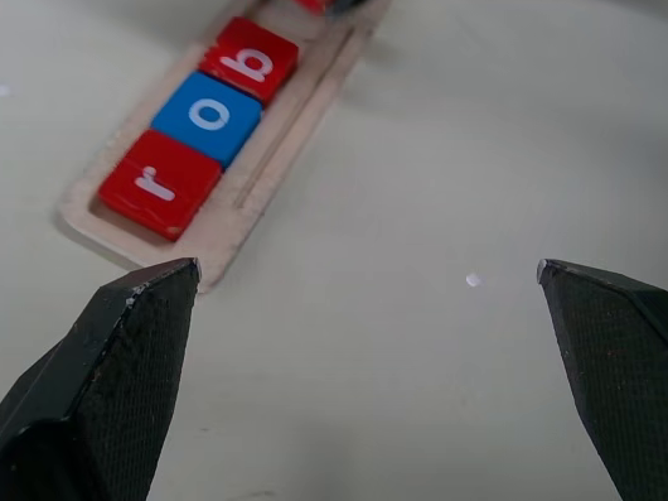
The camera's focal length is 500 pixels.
the point at (461, 294)-the point at (149, 405) closer to camera - the point at (149, 405)
depth reading for the point at (274, 487) - 145 millimeters
the point at (105, 390) camera range - 62 millimeters
